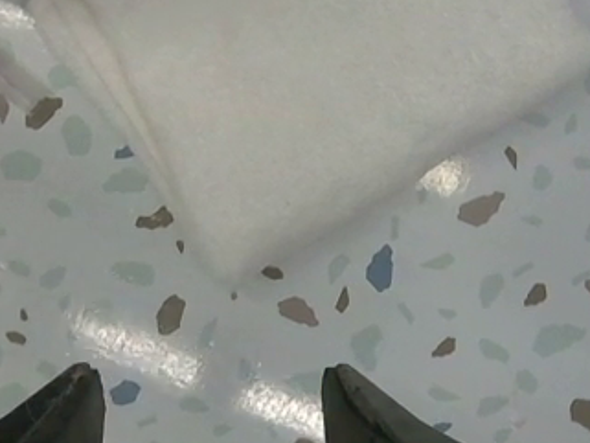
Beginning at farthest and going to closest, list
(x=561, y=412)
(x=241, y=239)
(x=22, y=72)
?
(x=561, y=412) → (x=22, y=72) → (x=241, y=239)

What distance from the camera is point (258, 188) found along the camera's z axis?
0.996 ft

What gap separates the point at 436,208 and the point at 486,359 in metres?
0.077

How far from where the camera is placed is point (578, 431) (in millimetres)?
359

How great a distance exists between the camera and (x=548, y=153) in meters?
0.349

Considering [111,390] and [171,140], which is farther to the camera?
[111,390]

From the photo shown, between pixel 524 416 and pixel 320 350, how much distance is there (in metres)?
0.105

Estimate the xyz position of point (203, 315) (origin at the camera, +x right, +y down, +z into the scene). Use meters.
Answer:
(-0.045, 0.046, 0.347)

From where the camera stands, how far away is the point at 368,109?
0.305 metres

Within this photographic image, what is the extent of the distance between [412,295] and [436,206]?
0.043m

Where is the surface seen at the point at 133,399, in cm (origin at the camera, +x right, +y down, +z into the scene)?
(-8.0, 8.9, 34.8)

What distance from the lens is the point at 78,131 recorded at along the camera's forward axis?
33.8 cm

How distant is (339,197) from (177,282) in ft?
0.301

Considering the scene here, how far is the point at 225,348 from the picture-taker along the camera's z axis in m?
0.348

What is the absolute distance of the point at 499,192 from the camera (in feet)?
1.145

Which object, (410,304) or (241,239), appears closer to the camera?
(241,239)

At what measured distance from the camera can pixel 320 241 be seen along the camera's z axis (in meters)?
0.347

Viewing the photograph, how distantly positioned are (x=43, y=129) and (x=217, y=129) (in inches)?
3.59

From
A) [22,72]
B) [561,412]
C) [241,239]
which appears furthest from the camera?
[561,412]

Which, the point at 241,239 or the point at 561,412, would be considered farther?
the point at 561,412

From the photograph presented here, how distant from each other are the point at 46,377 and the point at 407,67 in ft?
0.727

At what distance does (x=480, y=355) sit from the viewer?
354mm

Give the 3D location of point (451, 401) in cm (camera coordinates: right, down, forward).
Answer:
(7.5, 8.8, 35.5)
